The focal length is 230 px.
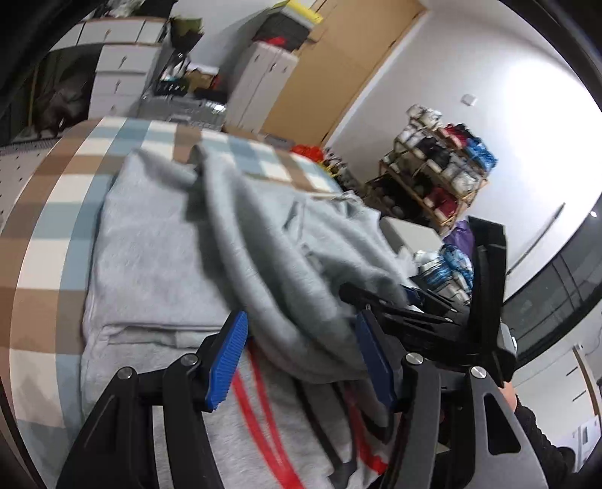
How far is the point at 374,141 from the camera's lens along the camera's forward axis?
174.5cm

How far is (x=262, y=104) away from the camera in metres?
1.16

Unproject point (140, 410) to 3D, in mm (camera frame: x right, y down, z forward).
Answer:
(-55, 52, 50)

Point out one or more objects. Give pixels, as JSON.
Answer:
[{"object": "grey hoodie", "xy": [158, 263]}, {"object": "checked table", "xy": [56, 196]}]

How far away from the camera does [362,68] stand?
151.6cm

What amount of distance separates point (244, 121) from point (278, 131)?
71.0 cm

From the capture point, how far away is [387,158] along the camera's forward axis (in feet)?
4.72

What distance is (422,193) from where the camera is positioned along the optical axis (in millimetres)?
1264

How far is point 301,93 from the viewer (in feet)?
5.28

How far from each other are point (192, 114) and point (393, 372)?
3.640ft

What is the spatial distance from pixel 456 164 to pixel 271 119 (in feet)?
4.88

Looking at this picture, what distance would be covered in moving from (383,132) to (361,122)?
1.030 ft

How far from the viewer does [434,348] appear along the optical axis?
0.12 meters

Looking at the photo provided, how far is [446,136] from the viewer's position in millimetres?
1025

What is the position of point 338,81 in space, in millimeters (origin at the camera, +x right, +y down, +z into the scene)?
(322, -1549, 1599)

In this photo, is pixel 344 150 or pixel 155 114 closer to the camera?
pixel 155 114

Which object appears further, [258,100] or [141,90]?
[258,100]

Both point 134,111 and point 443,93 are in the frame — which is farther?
point 443,93
